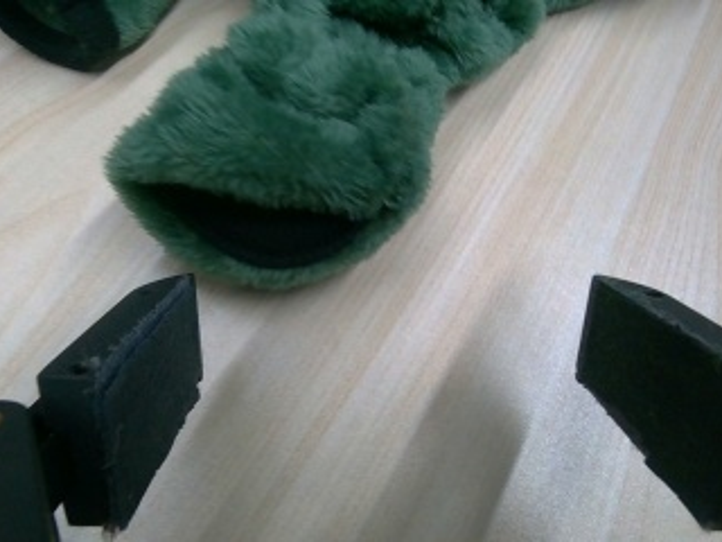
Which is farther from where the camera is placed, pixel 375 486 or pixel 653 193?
pixel 653 193

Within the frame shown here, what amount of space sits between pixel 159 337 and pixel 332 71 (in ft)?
0.210

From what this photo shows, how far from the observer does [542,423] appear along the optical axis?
115 millimetres

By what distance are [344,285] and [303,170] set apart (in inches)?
1.53

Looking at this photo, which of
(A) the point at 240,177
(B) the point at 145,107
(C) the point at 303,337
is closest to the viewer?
(A) the point at 240,177

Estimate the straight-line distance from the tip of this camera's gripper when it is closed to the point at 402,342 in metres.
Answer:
0.014

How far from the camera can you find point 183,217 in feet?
0.343

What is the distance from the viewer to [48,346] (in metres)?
0.111

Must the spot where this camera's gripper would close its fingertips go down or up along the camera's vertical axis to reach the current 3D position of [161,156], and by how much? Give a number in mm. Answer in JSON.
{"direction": "up", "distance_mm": 28}

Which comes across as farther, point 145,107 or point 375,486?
point 145,107

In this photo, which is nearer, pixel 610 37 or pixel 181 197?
pixel 181 197

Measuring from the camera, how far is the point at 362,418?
11.2cm

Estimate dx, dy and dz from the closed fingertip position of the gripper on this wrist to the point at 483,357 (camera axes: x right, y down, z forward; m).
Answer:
(0.023, 0.015, 0.008)

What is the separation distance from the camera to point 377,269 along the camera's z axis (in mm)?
128

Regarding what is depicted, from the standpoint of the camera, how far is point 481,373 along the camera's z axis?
0.390ft

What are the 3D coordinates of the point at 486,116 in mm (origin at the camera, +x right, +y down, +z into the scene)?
(39, -48, 153)

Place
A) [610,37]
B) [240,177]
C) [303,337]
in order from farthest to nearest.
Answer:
[610,37] > [303,337] > [240,177]

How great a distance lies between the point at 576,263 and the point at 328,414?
7.8cm

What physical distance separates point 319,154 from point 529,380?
0.073 meters

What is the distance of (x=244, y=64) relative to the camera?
0.097 meters

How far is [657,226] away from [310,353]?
106mm

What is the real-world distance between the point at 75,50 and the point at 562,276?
15.5 cm

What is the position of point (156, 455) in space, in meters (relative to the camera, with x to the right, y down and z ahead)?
(-0.029, 0.026, 0.069)

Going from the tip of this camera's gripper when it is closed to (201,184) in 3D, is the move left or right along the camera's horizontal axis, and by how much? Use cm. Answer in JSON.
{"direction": "left", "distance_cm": 3.8}

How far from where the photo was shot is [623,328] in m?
0.079

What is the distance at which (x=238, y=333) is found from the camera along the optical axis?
117mm

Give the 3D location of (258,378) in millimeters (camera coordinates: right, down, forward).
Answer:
(-24, 25, 113)
